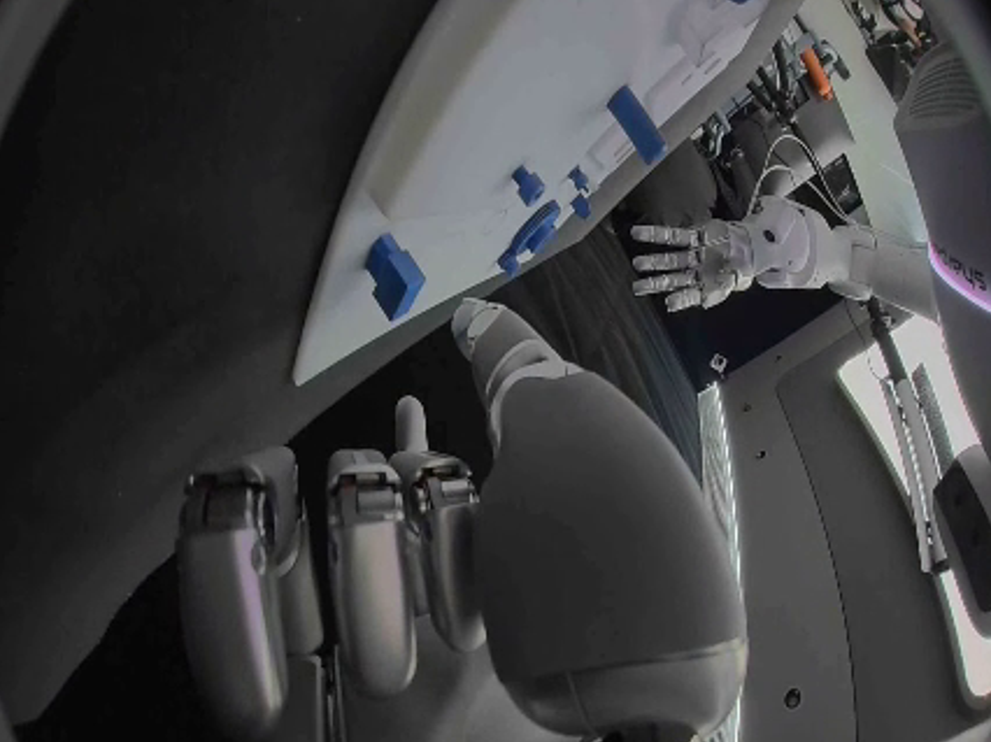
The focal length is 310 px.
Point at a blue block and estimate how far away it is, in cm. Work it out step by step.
Location: (398, 280)
Edges: (375, 287), (414, 261)
Size in pixels = √((414 - 375)² + (287 - 261)²) = 47 px
Actual size ≈ 1.8 cm
Depth = focal length · actual size / size in pixels = 310 · 1.8 / 47 = 11.9 cm
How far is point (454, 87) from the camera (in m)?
0.060
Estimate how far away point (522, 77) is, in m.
0.070
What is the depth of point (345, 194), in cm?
8.5
